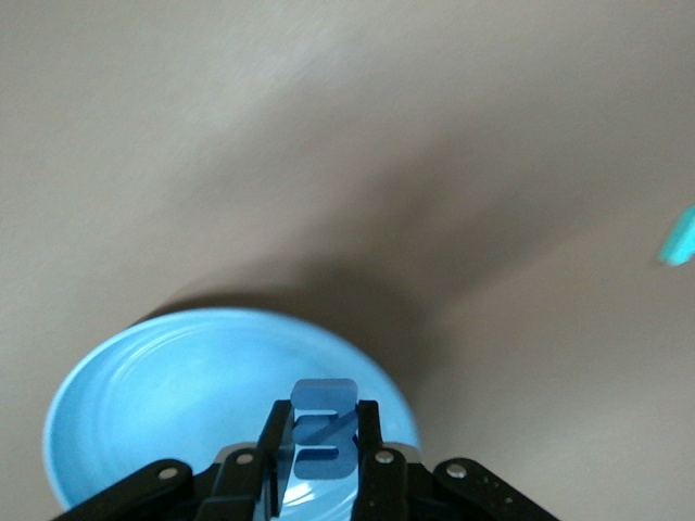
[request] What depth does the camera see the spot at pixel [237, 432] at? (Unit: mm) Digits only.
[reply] 241
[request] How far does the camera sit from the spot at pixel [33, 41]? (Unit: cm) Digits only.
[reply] 17.5
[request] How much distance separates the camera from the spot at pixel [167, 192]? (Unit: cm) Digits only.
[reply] 19.9
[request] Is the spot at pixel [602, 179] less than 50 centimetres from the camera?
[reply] Yes.
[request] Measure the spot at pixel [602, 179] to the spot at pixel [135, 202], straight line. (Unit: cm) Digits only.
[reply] 22.8
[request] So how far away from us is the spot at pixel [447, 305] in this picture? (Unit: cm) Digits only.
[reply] 22.6
